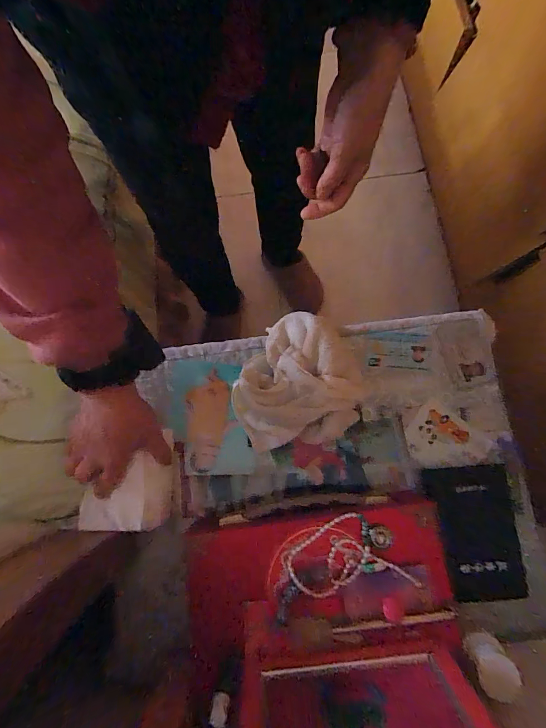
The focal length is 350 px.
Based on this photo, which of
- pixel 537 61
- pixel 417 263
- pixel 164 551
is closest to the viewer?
pixel 164 551

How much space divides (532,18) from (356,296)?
63.1 centimetres

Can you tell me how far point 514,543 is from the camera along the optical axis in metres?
0.405

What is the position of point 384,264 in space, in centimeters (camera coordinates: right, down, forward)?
(32.8, -29.3, 103.4)

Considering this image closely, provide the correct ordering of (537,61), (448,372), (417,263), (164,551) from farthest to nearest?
(417,263) > (537,61) > (448,372) > (164,551)

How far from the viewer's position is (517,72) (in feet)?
2.062

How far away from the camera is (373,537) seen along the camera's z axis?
34.7cm

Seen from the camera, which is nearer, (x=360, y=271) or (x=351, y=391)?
(x=351, y=391)

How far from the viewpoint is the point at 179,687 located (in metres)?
0.340

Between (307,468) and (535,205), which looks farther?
(535,205)

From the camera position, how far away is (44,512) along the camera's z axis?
1.346 feet

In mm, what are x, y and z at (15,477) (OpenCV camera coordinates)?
(-301, 133, 410)

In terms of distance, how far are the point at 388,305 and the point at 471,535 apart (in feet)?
2.400

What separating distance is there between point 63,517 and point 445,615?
0.424 m

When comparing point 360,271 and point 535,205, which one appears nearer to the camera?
point 535,205

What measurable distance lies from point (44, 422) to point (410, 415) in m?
0.453

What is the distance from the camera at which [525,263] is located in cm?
63.1

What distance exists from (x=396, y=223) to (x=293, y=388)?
81.5 cm

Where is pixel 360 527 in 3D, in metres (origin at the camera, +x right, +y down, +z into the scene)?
(0.088, 0.164, 0.351)

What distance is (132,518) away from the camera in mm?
368

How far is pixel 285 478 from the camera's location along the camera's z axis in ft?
1.428

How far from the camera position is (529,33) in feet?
1.981

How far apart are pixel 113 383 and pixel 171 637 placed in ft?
0.890
